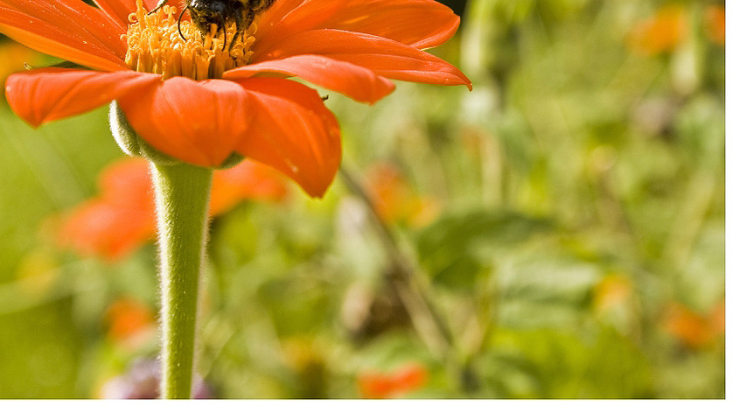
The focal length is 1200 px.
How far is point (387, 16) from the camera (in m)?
0.179
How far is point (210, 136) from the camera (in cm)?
14.8
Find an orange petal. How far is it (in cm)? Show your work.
Location: (369, 56)
Endpoints: (255, 56), (469, 80)
Size in the image = √((469 - 255)² + (80 - 56)²) = 215 px
True size ≈ 3.0 cm
Depth = focal length · true size / size in the image = 1200 · 3.0 / 215 = 16.7 cm
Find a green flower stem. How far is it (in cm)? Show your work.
Location: (179, 265)
Endpoints: (176, 396), (183, 164)
Size in the image = √((183 - 176)² + (396 - 164)²) = 232 px
True size ≈ 3.3 cm
Depth = focal length · true size / size in the image = 1200 · 3.3 / 232 = 17.1 cm
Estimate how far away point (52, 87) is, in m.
0.149
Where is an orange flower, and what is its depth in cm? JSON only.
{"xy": [247, 87], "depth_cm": 16.4}
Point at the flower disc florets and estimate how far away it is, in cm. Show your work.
Location: (184, 45)
Endpoints: (124, 36), (250, 55)
Size in the image = √((250 - 124)² + (55 - 36)²) = 127 px
True size ≈ 1.9 cm
Depth = focal length · true size / size in the image = 1200 · 1.9 / 127 = 18.0 cm
